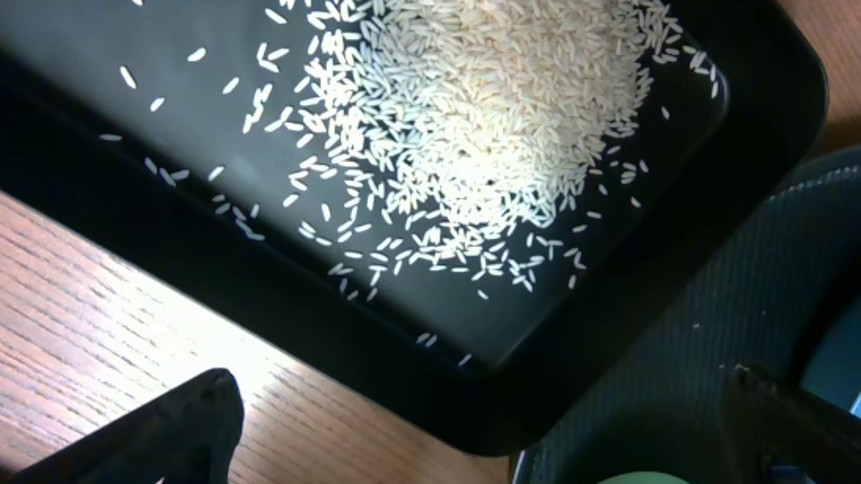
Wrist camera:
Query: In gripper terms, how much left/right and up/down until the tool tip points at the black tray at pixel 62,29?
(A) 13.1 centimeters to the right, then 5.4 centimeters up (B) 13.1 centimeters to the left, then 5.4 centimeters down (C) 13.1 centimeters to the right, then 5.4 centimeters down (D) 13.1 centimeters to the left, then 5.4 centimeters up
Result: D
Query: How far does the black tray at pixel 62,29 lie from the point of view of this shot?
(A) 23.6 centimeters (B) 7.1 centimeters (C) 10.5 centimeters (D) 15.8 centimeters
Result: D
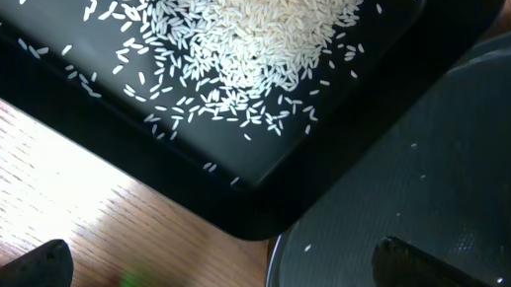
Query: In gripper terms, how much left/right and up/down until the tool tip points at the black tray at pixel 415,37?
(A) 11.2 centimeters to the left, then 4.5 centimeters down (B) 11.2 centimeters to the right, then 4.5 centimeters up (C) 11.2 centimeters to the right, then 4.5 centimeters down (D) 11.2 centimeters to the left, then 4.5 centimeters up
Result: B
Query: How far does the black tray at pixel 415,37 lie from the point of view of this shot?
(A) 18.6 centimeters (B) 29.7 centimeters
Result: A
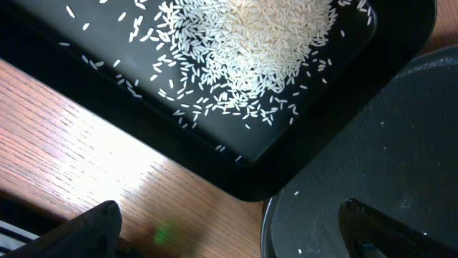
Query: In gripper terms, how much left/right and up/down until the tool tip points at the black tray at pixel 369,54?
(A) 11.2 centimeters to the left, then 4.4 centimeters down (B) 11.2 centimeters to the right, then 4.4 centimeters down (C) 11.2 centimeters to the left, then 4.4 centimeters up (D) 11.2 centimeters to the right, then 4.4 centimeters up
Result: D
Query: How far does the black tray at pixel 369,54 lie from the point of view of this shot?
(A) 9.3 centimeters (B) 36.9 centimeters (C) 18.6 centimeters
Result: C
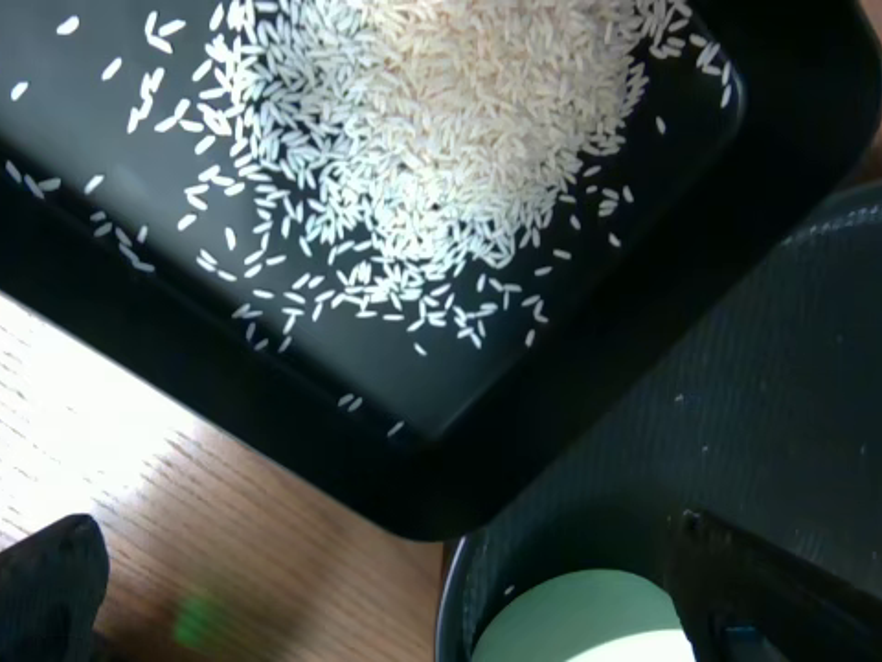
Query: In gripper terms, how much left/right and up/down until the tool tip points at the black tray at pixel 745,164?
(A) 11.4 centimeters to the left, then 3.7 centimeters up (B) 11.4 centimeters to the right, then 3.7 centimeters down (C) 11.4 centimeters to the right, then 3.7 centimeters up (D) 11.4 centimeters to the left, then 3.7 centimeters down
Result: C
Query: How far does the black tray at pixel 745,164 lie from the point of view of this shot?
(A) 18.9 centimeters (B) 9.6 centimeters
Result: A
